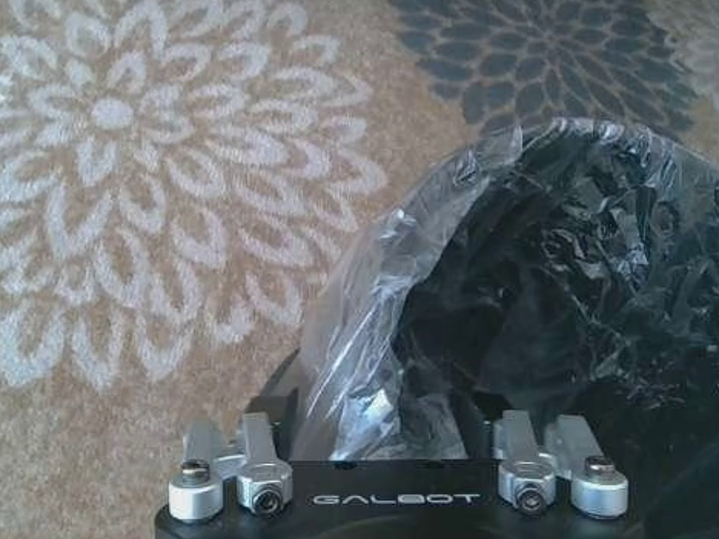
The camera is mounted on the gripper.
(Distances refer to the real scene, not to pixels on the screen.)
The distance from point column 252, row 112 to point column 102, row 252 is 178 mm.
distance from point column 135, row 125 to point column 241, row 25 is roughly 151 mm
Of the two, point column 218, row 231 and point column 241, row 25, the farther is point column 241, row 25.
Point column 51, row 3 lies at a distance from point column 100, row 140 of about 143 mm.
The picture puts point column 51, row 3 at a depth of 501 mm.
